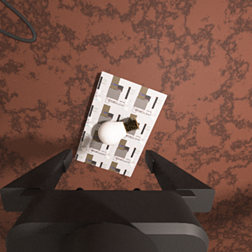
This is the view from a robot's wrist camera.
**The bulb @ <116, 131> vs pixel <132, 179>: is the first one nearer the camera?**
Yes.

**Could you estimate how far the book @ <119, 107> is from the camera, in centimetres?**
28.0cm.

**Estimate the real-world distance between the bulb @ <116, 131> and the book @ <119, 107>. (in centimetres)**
5.5cm.

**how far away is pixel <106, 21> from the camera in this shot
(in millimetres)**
256mm.

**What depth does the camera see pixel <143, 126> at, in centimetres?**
29.6cm.

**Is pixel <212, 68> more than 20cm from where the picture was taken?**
Yes.

